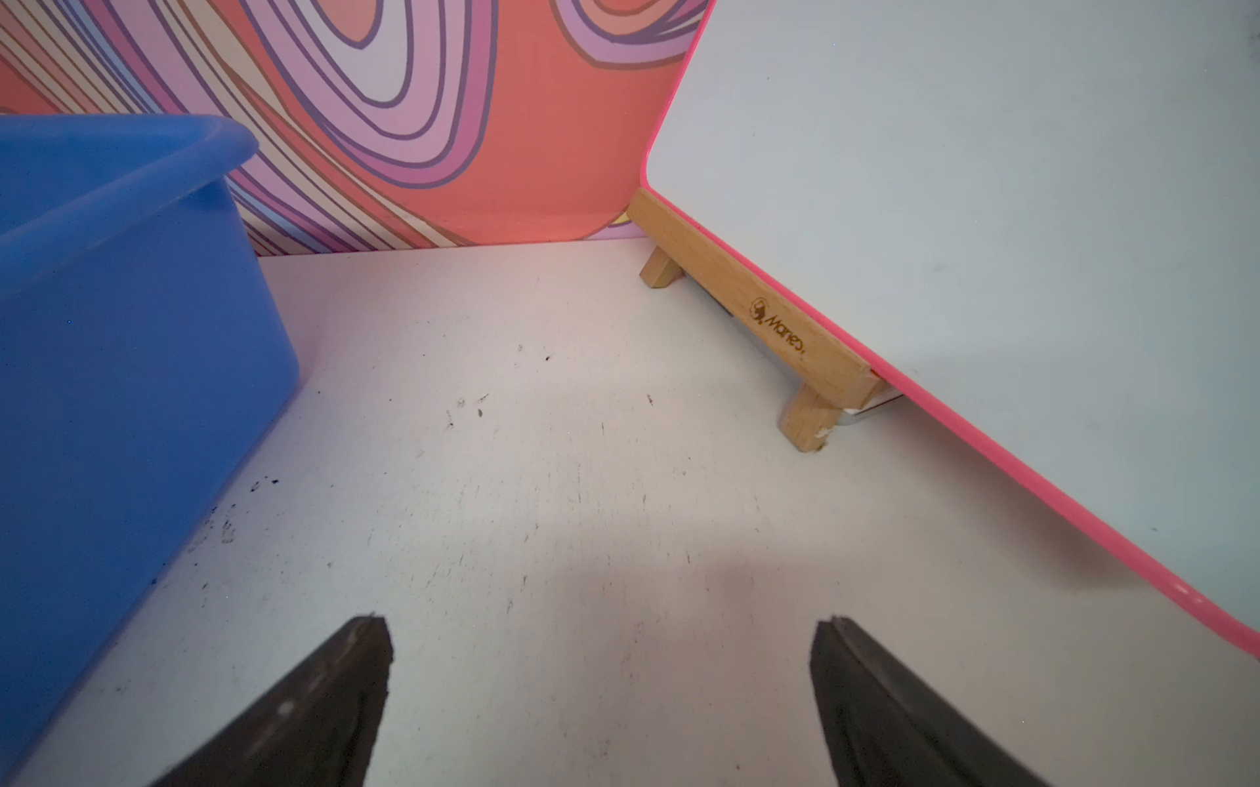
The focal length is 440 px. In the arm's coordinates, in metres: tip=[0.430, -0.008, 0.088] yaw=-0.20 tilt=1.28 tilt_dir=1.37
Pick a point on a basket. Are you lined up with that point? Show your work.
Basket: at (123, 306)
Going straight down, the gripper lands at: (614, 735)
Gap right in the picture: about -0.172 m
Gap up in the picture: about 0.095 m
Picture right, in the arm's axes = (cos(yaw), sin(yaw)) = (cos(-0.20), sin(-0.20)) = (0.980, -0.199)
Picture up, in the arm's axes = (-sin(yaw), cos(yaw)) = (0.199, 0.980)
Move = gap right * picture right + gap up * picture up = -0.172 * (0.980, -0.199) + 0.095 * (0.199, 0.980) = (-0.150, 0.127) m
Target = tip + move = (0.430, -0.008) + (-0.150, 0.127) = (0.280, 0.119) m
Length of the move = sqrt((-0.150)^2 + 0.127^2) = 0.197 m
Lined up (within 0.02 m)? 0.197 >= 0.02, so no
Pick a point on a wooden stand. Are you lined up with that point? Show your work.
Wooden stand: at (749, 313)
Going straight down, the gripper lands at: (614, 735)
Gap right in the picture: about 0.067 m
Gap up in the picture: about 0.152 m
Picture right, in the arm's axes = (cos(yaw), sin(yaw)) = (cos(-0.20), sin(-0.20)) = (0.980, -0.199)
Picture up, in the arm's axes = (-sin(yaw), cos(yaw)) = (0.199, 0.980)
Move = gap right * picture right + gap up * picture up = 0.067 * (0.980, -0.199) + 0.152 * (0.199, 0.980) = (0.096, 0.136) m
Target = tip + move = (0.430, -0.008) + (0.096, 0.136) = (0.526, 0.128) m
Length of the move = sqrt(0.096^2 + 0.136^2) = 0.166 m
Lined up (within 0.02 m)? 0.166 >= 0.02, so no
